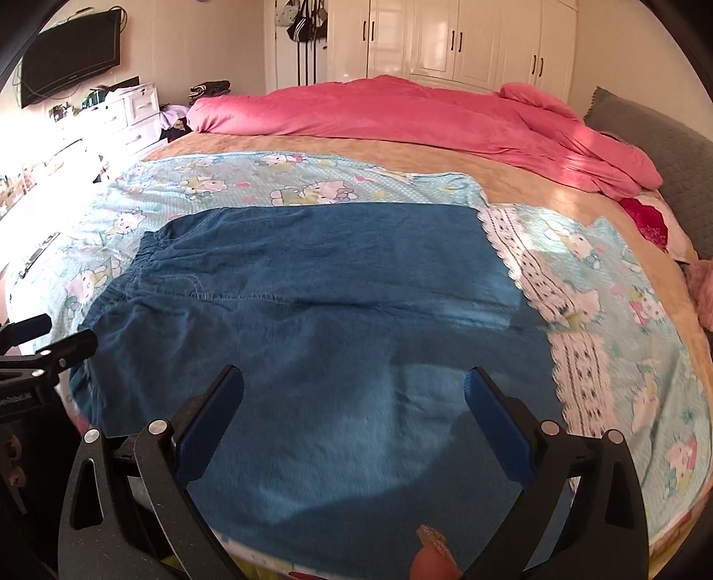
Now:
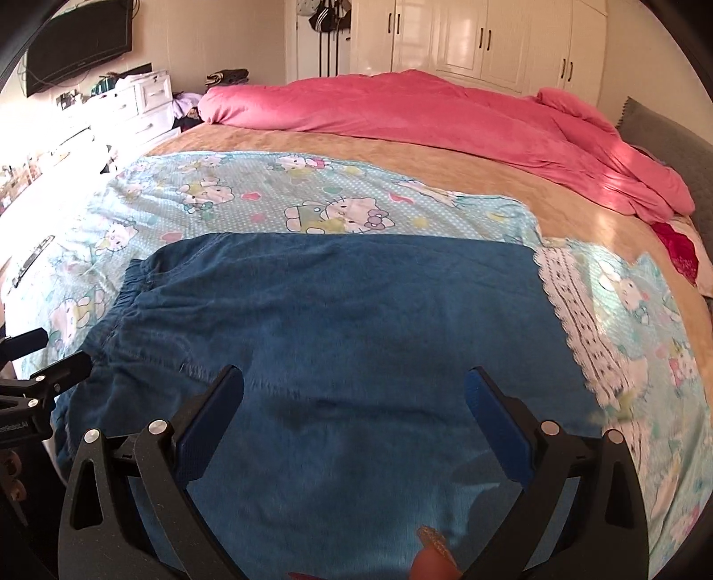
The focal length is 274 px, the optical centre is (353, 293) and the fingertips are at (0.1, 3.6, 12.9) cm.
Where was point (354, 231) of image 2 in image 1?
[325, 203]
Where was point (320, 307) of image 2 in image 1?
[297, 248]
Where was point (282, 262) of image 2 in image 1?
[269, 222]
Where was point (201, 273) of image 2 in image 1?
[206, 232]
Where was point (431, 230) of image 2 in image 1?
[387, 199]
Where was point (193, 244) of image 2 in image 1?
[198, 217]
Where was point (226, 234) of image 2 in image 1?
[224, 208]
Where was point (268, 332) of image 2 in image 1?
[258, 266]
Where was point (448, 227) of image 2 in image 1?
[402, 197]
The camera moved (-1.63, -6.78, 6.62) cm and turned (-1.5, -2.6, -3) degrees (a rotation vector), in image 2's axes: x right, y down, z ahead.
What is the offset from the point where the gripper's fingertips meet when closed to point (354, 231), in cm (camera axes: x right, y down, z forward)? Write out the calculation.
Match in image 1: (325, 203)
Lens distortion: too large to triangulate
Depth ≈ 30.2 cm
Right of the camera ≈ 0.2 cm
Down from the camera ≈ -7.0 cm
From the fingertips = (right, down, depth) − fingertips = (0.2, -7.0, 30.2) − (0.1, 3.6, 12.9) = (0.1, -10.6, 17.3) cm
Between the fingers? no
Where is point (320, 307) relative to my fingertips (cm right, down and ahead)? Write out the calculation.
Match in image 1: (297, 248)
Lens distortion: small
Without the rotation = (297, 248) rotated by (1.5, 2.6, 3) degrees = (312, 238)
Shift in y = 238 − 307 = -69 px
Pixels from centre = 238 − 293 = -55 px
Depth = (focal length × move down − pixels from centre × move ahead) / shift = (274 × (-6.78) − (-55) × 6.62) / (-69) = (-1857.72 − (-364.1)) / (-69) = -1493.62 / (-69) = 21.6 cm
Right of the camera = (x − centre x) × depth / focal length = (320 − 353) × 21.6 / 274 = -2.6 cm
Down from the camera = (y − centre y) × depth / focal length = (307 − 293) × 21.6 / 274 = 1.1 cm
From the fingertips = (right, down, depth) − fingertips = (-2.6, 1.1, 21.6) − (0.1, 3.6, 12.9) = (-2.7, -2.5, 8.7) cm
Between the fingers? no
